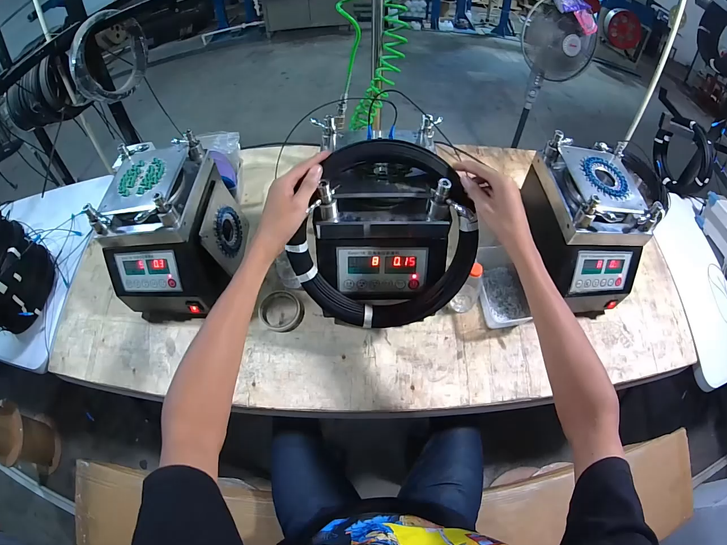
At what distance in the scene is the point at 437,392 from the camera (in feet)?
2.033

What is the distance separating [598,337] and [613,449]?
1.563 feet

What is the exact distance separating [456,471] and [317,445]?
295 millimetres

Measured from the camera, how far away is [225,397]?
36.3cm

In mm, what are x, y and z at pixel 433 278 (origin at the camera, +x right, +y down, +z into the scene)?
(120, 10, 586)

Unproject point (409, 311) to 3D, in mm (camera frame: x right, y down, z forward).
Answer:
(77, 66, 584)

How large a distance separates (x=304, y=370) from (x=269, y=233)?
31.5 centimetres

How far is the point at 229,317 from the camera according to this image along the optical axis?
0.390m

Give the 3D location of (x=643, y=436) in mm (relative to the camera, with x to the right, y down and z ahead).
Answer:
(1571, 911, 1308)

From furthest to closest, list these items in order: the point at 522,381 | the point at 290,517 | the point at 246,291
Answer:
the point at 522,381, the point at 290,517, the point at 246,291

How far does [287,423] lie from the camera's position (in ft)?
2.434

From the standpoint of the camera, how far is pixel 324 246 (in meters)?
0.574

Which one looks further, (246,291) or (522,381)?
(522,381)

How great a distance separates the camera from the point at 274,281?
2.451 feet

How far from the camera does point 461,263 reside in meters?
0.557

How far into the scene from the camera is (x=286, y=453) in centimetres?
64.2

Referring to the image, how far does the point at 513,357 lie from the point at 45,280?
52.08 inches

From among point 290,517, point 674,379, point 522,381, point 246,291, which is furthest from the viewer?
point 674,379

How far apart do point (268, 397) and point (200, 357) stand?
0.981 feet

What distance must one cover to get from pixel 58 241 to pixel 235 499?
1011mm

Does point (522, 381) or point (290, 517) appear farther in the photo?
point (522, 381)

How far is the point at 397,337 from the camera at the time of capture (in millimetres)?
682

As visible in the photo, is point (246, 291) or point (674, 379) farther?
point (674, 379)
